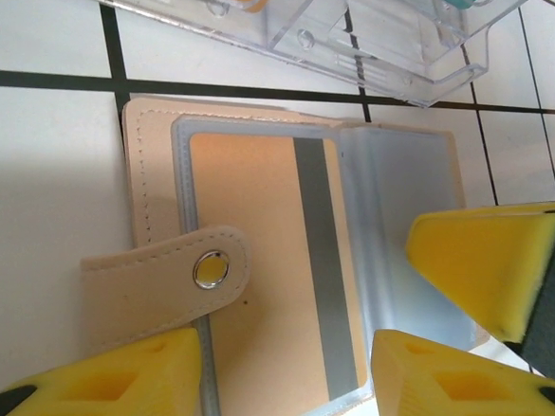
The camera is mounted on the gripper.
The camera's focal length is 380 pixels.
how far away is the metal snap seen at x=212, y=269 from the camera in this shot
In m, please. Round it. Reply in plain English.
Close to 0.10 m.
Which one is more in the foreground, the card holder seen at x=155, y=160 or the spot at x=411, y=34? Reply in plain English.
Going with the card holder seen at x=155, y=160.
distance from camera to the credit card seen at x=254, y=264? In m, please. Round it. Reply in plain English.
Maybe 0.11 m.
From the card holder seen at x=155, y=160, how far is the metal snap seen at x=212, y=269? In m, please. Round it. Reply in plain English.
Around 0.03 m, point to point.
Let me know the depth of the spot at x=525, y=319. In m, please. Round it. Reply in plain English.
Roughly 0.09 m.
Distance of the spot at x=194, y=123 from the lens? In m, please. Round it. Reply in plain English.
0.11 m.
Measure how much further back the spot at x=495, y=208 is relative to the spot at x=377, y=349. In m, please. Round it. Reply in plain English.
0.02 m, approximately.
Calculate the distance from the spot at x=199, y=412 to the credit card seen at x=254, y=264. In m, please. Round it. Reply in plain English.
~0.04 m
